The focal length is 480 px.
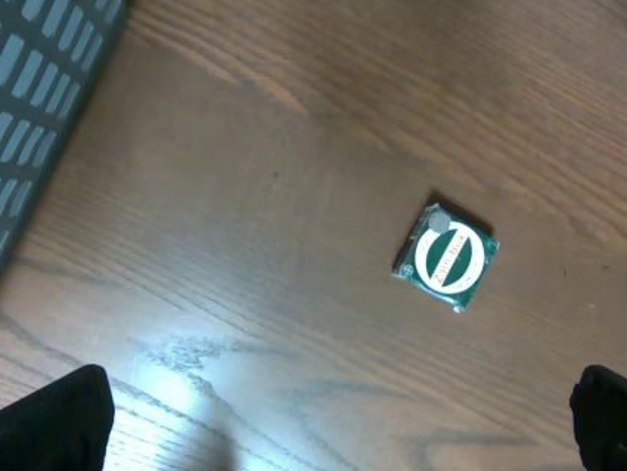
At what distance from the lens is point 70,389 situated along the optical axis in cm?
8.8

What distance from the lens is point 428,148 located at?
15.57 inches

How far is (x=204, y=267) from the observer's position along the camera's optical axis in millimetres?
385

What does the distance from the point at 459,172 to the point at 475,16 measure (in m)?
0.134

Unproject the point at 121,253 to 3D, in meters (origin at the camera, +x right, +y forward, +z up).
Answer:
(-0.149, 0.381, -0.014)

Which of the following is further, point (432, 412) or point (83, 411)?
point (432, 412)

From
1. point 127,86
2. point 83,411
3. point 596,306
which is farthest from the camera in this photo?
point 596,306

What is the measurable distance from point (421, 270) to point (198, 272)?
6.90 inches

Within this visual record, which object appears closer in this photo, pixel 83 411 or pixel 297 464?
pixel 83 411

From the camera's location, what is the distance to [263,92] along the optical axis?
38.6cm

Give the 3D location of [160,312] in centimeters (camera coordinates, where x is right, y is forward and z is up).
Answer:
(-12.0, 38.3, -6.0)

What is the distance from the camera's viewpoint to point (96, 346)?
38.1 centimetres

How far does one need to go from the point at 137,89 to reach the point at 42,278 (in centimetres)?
16.3

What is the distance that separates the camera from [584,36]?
403 mm

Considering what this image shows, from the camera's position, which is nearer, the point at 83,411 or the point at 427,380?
the point at 83,411

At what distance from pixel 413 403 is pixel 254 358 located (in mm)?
137

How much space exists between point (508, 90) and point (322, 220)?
195 mm

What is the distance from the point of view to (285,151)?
388mm

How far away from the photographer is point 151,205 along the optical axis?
38.2 cm

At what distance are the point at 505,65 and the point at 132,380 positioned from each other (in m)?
0.401

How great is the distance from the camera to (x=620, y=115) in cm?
40.5

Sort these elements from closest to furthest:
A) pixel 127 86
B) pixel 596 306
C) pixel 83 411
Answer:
pixel 83 411, pixel 127 86, pixel 596 306

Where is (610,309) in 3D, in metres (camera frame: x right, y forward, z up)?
(0.261, 0.407, -0.065)
